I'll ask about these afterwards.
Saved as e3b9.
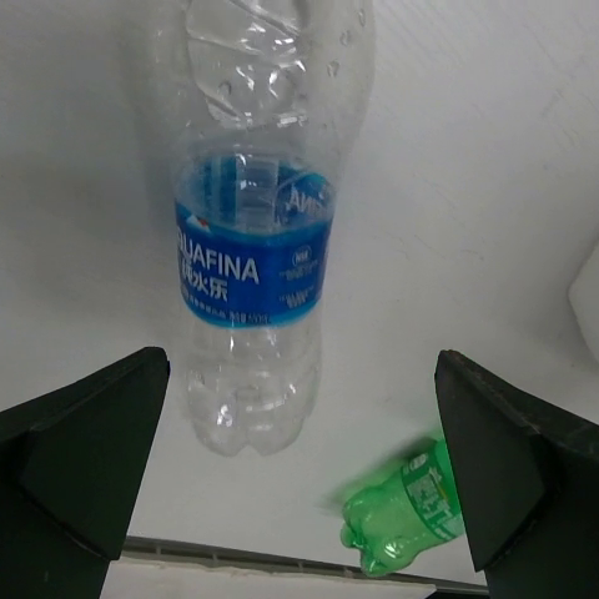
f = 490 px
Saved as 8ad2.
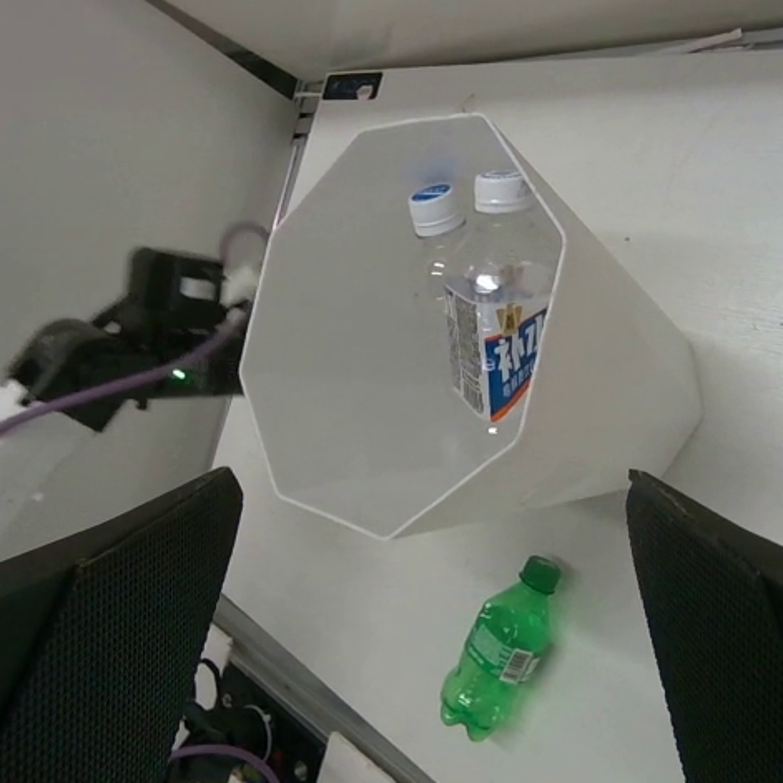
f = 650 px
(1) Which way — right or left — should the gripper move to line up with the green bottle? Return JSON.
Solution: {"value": "right"}
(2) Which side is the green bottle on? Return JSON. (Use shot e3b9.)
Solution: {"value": "right"}
